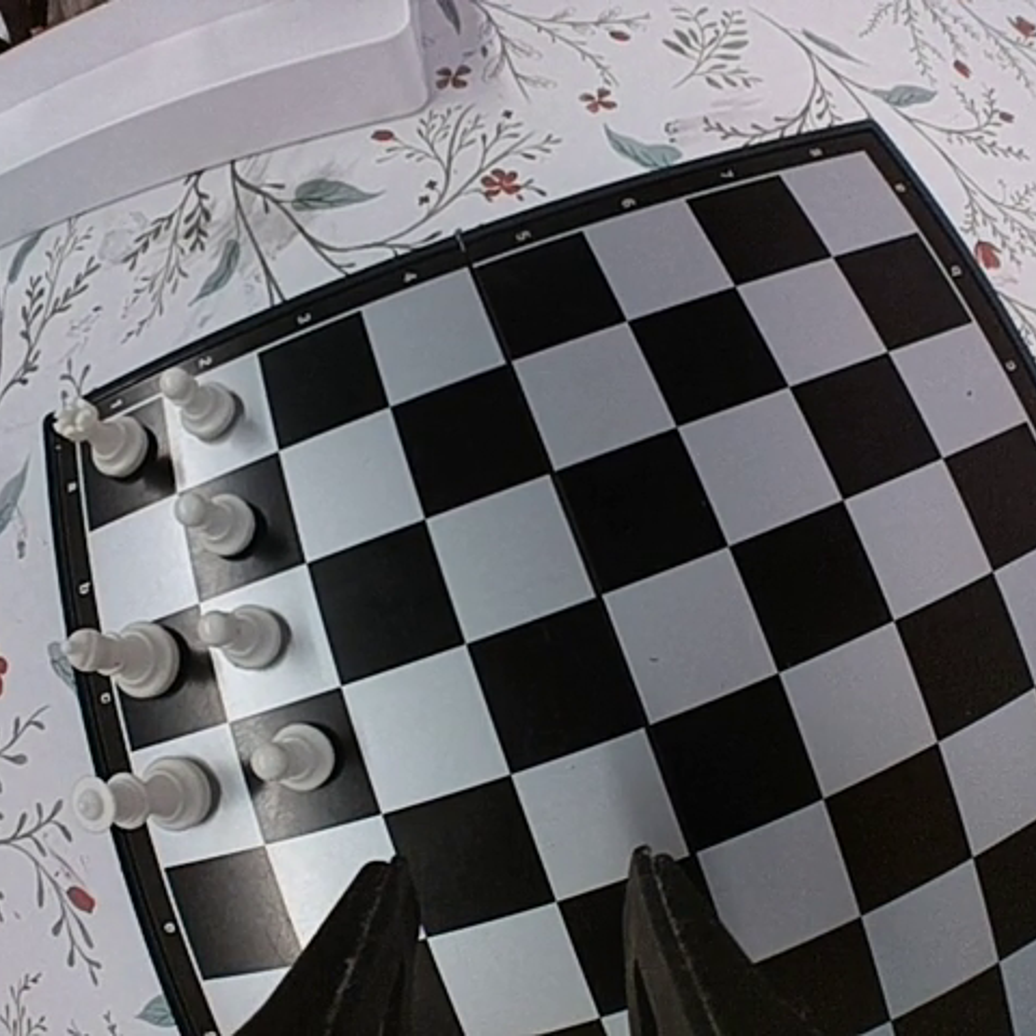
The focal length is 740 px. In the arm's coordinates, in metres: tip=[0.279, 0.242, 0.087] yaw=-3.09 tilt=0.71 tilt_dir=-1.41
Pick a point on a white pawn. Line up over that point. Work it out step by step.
White pawn: at (223, 523)
Spot straight below the gripper: (544, 823)
Error right in the picture ~ -0.075 m
Error up in the picture ~ 0.071 m
Picture right, in the arm's axes = (cos(yaw), sin(yaw)) = (cos(-3.09), sin(-3.09)) = (-0.999, -0.052)
Picture up, in the arm's axes = (-sin(yaw), cos(yaw)) = (0.052, -0.999)
Move = error right * picture right + error up * picture up = -0.075 * (-0.999, -0.052) + 0.071 * (0.052, -0.999) = (0.079, -0.067) m
New position = tip + move = (0.279, 0.242) + (0.079, -0.067) = (0.358, 0.175) m
Distance to move = sqrt(0.079**2 + (-0.067)**2) = 0.104 m
Already lined up (within 0.02 m)? 0.104 >= 0.02, so no
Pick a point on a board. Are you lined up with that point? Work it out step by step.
Board: at (687, 534)
Spot straight below the gripper: (544, 823)
Error right in the picture ~ 0.035 m
Error up in the picture ~ 0.064 m
Picture right, in the arm's axes = (cos(yaw), sin(yaw)) = (cos(-3.09), sin(-3.09)) = (-0.999, -0.052)
Picture up, in the arm's axes = (-sin(yaw), cos(yaw)) = (0.052, -0.999)
Move = error right * picture right + error up * picture up = 0.035 * (-0.999, -0.052) + 0.064 * (0.052, -0.999) = (-0.032, -0.066) m
New position = tip + move = (0.279, 0.242) + (-0.032, -0.066) = (0.247, 0.176) m
Distance to move = sqrt((-0.032)**2 + (-0.066)**2) = 0.073 m
Lined up (within 0.02 m)? 0.073 >= 0.02, so no
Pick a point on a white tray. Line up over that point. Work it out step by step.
White tray: at (117, 139)
Spot straight below the gripper: (544, 823)
Error right in the picture ~ -0.139 m
Error up in the picture ~ 0.211 m
Picture right, in the arm's axes = (cos(yaw), sin(yaw)) = (cos(-3.09), sin(-3.09)) = (-0.999, -0.052)
Picture up, in the arm's axes = (-sin(yaw), cos(yaw)) = (0.052, -0.999)
Move = error right * picture right + error up * picture up = -0.139 * (-0.999, -0.052) + 0.211 * (0.052, -0.999) = (0.150, -0.204) m
New position = tip + move = (0.279, 0.242) + (0.150, -0.204) = (0.429, 0.038) m
Distance to move = sqrt(0.150**2 + (-0.204)**2) = 0.253 m
Already lined up (within 0.02 m)? 0.253 >= 0.02, so no
